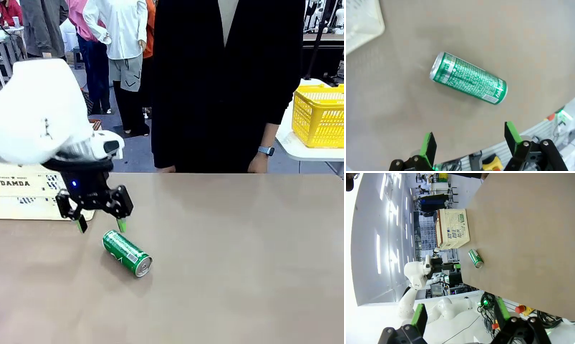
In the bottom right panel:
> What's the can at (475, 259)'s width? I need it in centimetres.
5.1 cm.
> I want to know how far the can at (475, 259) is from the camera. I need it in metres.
0.735 m.
